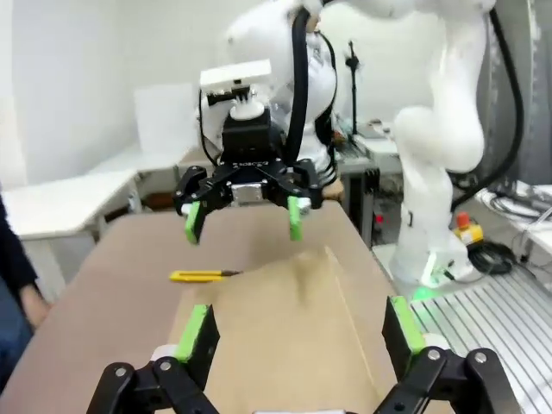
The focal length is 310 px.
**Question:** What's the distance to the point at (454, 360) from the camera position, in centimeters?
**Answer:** 9 centimeters

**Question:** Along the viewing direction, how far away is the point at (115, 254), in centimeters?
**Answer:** 61 centimeters

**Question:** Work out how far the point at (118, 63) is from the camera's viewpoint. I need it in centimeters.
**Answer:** 249 centimeters

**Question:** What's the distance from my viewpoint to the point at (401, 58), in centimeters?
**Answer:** 292 centimeters

